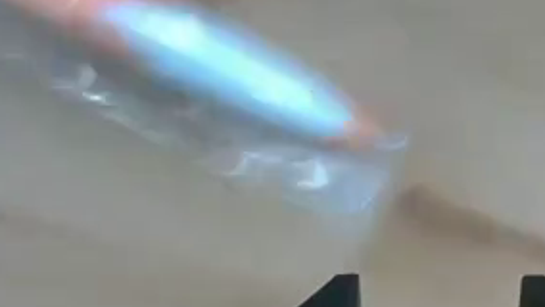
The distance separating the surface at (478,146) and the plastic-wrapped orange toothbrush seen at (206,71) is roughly 9.5 cm.
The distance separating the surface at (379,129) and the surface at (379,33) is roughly 3.2 cm.
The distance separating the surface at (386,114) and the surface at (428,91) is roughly 1.4 cm.
